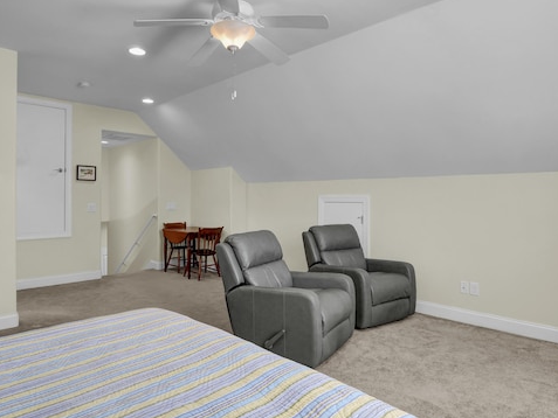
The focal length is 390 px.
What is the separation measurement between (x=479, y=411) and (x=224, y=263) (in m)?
1.74

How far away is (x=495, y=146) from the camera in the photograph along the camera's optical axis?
334 cm

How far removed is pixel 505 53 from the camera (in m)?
2.68

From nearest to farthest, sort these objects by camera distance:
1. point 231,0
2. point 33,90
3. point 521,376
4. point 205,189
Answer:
point 231,0 < point 521,376 < point 33,90 < point 205,189

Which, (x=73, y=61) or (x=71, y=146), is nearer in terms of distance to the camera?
(x=73, y=61)

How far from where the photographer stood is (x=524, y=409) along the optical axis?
7.26 feet

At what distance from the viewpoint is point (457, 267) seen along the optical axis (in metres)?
3.78

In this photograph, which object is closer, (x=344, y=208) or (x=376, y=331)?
(x=376, y=331)

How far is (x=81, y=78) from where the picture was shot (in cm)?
406

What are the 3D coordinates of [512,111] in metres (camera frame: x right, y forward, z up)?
(1.76, 3.01, 0.74)

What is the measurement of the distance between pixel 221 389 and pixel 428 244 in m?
3.39

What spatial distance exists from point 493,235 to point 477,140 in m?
0.86

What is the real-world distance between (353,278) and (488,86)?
70.7 inches

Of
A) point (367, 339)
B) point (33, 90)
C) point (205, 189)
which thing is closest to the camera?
point (367, 339)

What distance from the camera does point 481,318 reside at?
3621 mm

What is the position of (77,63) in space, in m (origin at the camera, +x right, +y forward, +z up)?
(-1.96, 3.59, 1.42)

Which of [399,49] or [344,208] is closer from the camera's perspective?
[399,49]

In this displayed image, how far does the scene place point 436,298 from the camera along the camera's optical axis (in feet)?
12.8

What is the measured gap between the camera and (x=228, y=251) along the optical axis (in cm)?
282

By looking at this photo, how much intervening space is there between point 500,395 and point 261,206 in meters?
3.89

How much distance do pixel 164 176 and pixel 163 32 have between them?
139 inches

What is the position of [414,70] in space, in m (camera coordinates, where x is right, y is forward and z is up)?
(1.07, 3.11, 1.10)

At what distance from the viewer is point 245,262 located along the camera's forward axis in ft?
9.39
